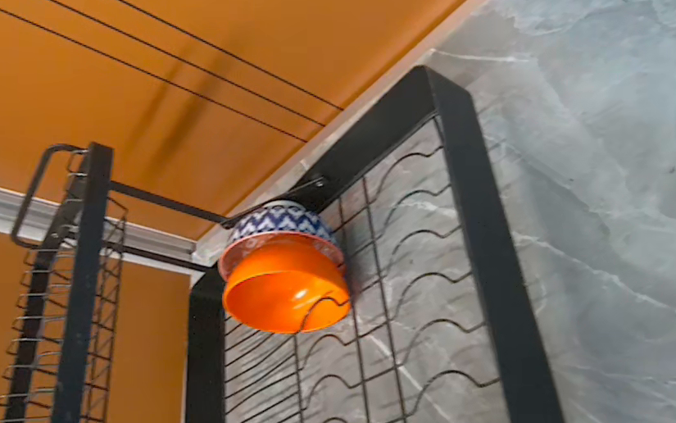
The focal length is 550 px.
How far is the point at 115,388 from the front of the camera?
2.558 ft

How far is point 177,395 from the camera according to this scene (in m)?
0.832

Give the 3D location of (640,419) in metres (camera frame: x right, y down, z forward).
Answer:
(0.162, 0.106, 0.301)

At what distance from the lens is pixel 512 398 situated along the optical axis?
0.948 feet

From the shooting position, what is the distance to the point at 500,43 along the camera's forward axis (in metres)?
0.455

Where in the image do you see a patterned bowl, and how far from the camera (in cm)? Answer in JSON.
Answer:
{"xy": [283, 222], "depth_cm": 47.2}

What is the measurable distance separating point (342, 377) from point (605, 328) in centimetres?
24.4

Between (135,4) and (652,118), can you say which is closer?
(652,118)

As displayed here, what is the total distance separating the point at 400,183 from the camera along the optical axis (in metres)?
0.481

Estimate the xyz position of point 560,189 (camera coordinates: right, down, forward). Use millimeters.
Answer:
(148, -13, 378)

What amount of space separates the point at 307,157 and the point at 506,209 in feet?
0.990

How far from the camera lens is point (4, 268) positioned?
2.465ft

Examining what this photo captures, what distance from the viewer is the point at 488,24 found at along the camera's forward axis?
0.472 m

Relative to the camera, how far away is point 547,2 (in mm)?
428

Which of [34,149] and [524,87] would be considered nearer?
[524,87]

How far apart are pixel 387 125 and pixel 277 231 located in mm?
125

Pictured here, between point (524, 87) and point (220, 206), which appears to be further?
point (220, 206)

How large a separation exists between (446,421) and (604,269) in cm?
15.0
